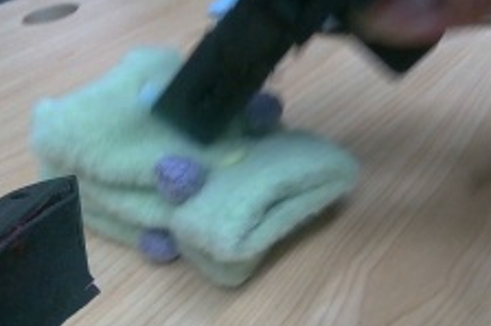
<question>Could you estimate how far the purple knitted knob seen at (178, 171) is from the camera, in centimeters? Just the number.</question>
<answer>15.0</answer>
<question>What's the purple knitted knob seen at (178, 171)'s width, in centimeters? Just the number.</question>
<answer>1.5</answer>
